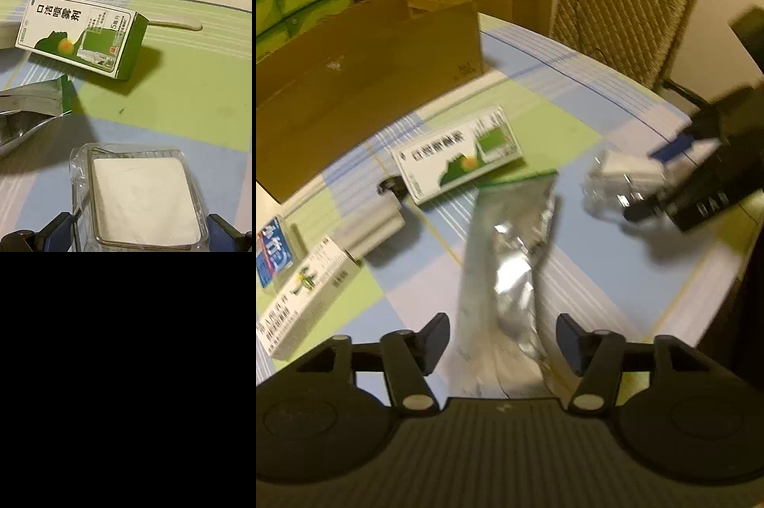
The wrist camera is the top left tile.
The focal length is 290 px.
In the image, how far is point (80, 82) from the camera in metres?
0.25

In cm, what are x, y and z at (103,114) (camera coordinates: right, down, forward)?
(-1.8, -0.9, 22.9)

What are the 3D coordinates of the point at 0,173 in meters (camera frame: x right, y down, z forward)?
(-0.100, 0.036, 0.214)

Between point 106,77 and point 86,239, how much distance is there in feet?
0.51

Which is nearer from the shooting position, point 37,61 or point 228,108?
point 228,108

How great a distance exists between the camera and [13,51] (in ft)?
0.92

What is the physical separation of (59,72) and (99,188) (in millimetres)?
148

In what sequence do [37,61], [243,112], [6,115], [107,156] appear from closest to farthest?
[107,156] → [6,115] → [243,112] → [37,61]

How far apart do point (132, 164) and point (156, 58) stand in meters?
0.13

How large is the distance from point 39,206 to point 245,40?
0.23 m

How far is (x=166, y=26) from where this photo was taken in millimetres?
272

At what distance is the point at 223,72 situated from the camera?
9.37 inches

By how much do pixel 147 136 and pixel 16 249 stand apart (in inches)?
5.80

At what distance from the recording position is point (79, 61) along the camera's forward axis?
233 mm

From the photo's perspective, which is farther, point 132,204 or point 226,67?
point 226,67

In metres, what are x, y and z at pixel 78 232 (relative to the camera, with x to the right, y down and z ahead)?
(-0.022, 0.048, 0.126)

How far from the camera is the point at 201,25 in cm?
26.6

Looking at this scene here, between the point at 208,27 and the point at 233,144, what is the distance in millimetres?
127

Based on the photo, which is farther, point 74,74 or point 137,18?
point 74,74

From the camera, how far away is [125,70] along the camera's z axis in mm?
234

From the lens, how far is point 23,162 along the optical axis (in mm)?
217

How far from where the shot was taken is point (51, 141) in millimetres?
223

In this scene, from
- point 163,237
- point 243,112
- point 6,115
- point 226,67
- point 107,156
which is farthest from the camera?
point 226,67
